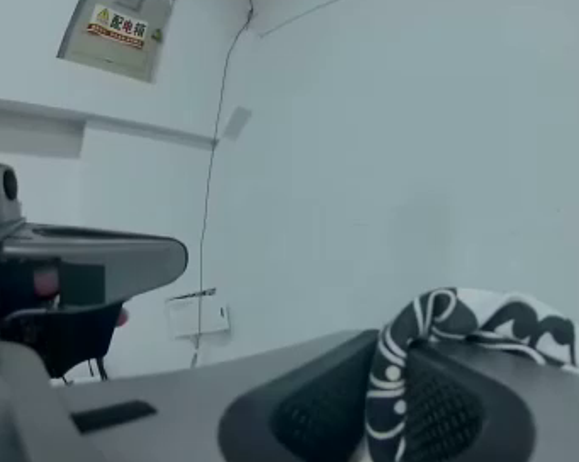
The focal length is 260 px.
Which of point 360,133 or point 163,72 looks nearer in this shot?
point 360,133

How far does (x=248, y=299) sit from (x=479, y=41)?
1.65 metres

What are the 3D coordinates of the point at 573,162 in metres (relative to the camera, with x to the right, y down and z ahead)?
(0.862, -0.203, 0.457)

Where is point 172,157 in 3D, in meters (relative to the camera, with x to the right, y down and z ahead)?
(-0.616, -0.361, 1.326)

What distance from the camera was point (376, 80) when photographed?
0.91 m

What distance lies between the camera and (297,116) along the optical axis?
119.2 cm

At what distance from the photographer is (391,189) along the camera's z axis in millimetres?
900

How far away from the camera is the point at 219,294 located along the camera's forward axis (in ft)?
4.92

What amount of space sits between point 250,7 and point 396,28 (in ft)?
3.71

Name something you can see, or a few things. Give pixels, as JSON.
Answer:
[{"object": "fabric", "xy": [418, 323]}]

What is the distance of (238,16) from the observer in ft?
4.52

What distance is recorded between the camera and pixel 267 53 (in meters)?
1.34

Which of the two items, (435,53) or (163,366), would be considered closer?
(435,53)

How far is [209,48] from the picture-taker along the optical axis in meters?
1.31

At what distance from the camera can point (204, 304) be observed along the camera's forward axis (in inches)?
53.55

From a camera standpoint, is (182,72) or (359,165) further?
(182,72)

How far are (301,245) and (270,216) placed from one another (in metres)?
0.24

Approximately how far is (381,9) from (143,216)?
1.46 meters
